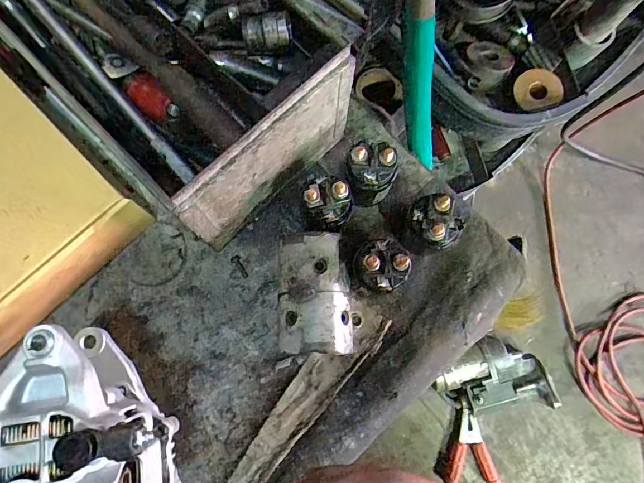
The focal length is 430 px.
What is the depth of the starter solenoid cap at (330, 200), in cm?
38.2
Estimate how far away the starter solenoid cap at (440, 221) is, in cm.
37.2
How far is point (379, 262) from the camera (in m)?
0.350
